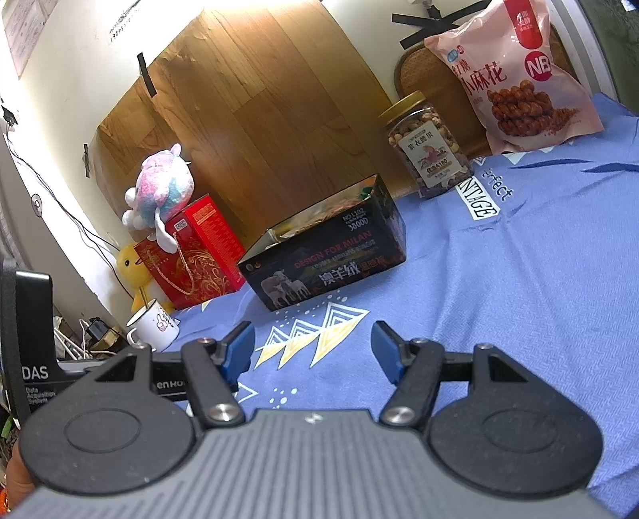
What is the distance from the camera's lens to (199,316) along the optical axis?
0.546 meters

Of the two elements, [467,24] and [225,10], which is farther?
[225,10]

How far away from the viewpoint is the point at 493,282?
0.204 m

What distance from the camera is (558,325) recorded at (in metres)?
0.138

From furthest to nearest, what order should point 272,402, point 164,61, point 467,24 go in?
point 164,61 → point 467,24 → point 272,402

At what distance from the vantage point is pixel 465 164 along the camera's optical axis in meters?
0.385

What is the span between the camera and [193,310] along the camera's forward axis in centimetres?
58.2

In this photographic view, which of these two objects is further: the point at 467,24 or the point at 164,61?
the point at 164,61

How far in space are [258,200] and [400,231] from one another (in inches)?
13.78

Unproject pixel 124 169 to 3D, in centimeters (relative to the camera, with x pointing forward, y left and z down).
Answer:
(61.9, 47.7, -22.4)

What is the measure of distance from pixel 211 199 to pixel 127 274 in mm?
279

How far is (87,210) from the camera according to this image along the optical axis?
726mm

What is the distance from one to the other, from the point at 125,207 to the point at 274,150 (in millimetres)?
460

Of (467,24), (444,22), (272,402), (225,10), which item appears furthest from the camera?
(225,10)

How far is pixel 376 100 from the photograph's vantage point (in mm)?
455

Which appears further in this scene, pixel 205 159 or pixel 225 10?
pixel 205 159

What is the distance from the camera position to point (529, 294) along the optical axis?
6.77 inches

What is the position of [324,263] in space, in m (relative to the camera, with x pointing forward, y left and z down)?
(0.339, -0.014, 0.006)

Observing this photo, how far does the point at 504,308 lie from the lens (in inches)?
7.08

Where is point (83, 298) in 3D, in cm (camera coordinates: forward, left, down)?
(71.0, 70.6, 12.6)

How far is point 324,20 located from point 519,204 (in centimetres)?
42.6

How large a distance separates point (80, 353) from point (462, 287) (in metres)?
0.958

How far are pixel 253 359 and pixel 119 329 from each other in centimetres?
66.6
